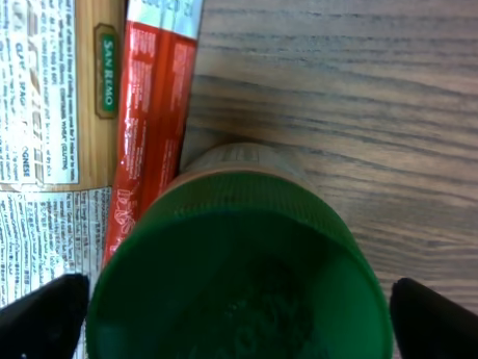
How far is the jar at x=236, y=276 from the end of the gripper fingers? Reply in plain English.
The jar at x=236, y=276 is located 30 millimeters from the end effector's fingertips.
